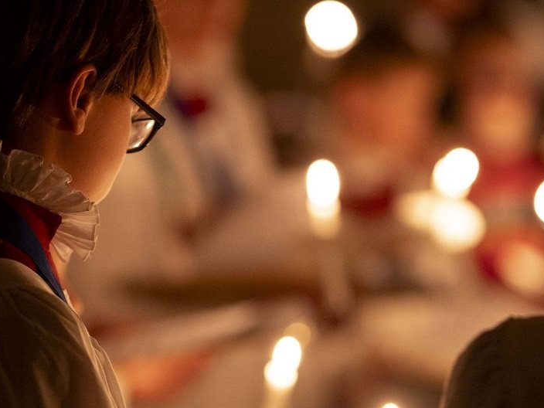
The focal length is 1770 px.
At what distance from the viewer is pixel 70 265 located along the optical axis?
5.04 meters

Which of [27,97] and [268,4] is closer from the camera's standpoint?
[27,97]

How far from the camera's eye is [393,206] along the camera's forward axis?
584 centimetres

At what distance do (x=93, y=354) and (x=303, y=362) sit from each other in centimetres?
369

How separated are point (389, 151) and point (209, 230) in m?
0.67

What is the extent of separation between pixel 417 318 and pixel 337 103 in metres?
1.18

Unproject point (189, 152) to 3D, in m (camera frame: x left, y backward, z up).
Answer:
(0.26, -5.56, 0.16)

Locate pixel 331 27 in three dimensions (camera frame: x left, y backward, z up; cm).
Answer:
(-17, -518, 52)

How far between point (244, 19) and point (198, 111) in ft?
3.55

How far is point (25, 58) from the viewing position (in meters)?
1.63

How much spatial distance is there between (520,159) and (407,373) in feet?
2.92

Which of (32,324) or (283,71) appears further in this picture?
(283,71)

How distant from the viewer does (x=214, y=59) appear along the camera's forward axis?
609 centimetres

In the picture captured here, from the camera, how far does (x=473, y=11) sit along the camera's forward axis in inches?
248

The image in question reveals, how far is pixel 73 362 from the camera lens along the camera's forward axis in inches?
58.3

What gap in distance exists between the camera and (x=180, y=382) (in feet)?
16.7

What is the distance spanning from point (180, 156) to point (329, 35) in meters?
0.66

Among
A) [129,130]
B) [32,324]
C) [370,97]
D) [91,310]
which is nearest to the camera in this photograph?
[32,324]

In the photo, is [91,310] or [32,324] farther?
[91,310]

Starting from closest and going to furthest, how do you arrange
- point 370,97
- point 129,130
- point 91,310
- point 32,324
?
point 32,324
point 129,130
point 91,310
point 370,97

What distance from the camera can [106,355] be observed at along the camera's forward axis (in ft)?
5.65

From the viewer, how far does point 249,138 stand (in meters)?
6.16

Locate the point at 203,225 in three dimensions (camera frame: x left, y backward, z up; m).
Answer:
(0.22, -5.79, -0.07)
